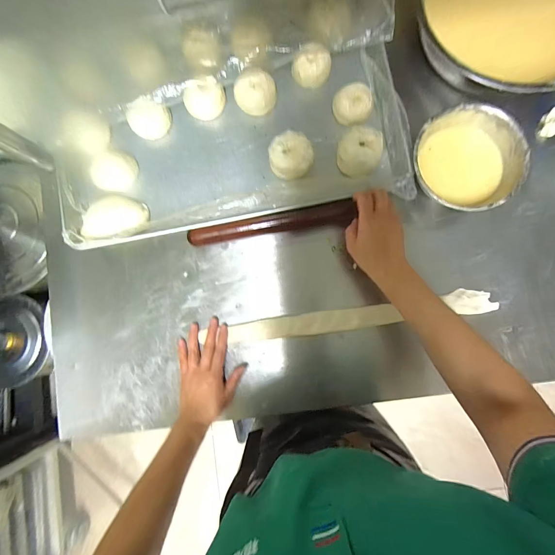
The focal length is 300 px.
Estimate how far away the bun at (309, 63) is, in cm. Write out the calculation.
Edge pixels: (311, 42), (311, 88)
Physical size ≈ 8.1 cm
Size in the image = 88 - 42 = 46 px
Depth = focal length × physical size / size in the image = 300 × 8.1 / 46 = 52.8 cm
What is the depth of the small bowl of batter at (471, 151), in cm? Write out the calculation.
Edge pixels: (413, 157), (529, 157)
Physical size ≈ 19.1 cm
Size in the image = 529 - 413 = 116 px
Depth = focal length × physical size / size in the image = 300 × 19.1 / 116 = 49.4 cm
